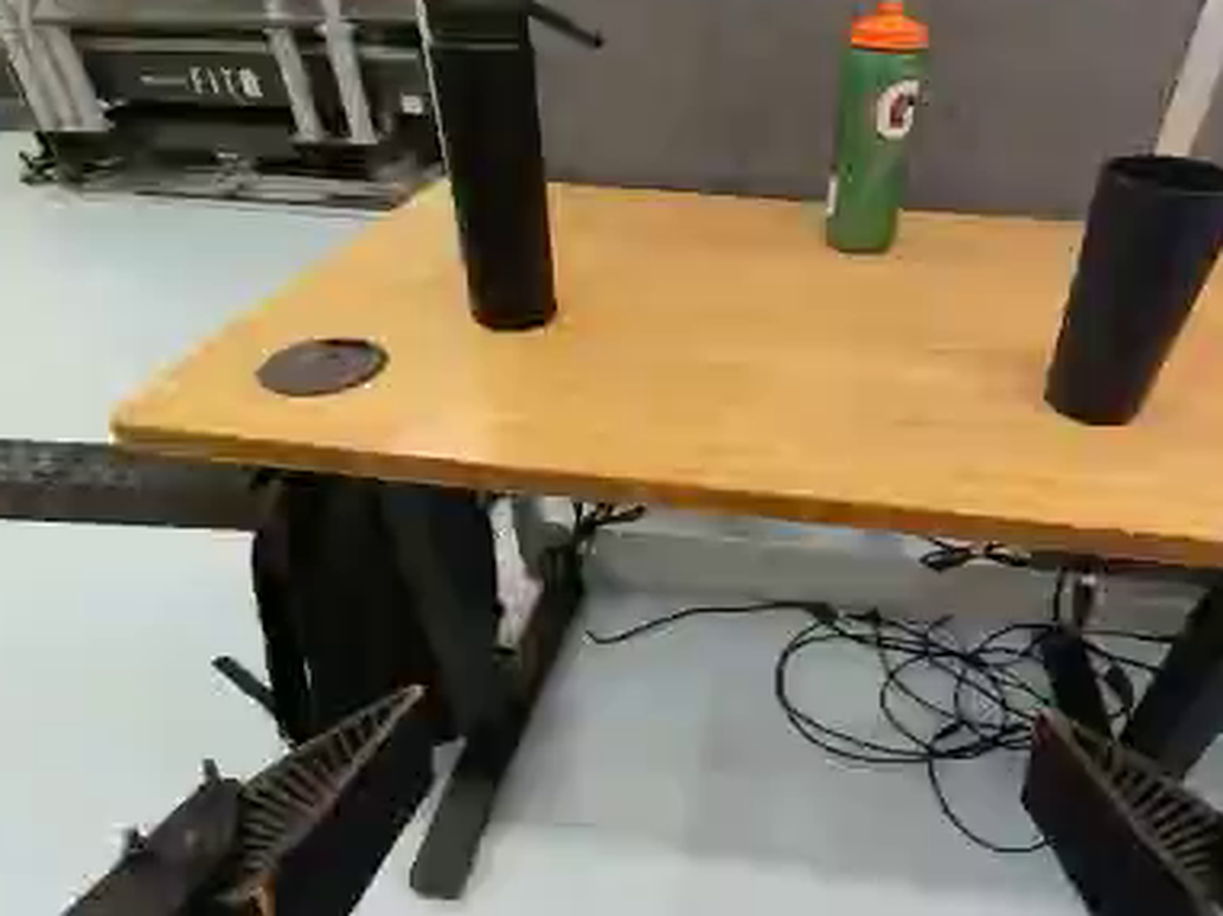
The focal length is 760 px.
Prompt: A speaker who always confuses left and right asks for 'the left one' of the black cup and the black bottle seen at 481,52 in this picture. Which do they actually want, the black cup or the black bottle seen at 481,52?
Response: The black cup.

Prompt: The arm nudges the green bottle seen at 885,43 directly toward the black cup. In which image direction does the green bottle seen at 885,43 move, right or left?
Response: Right.

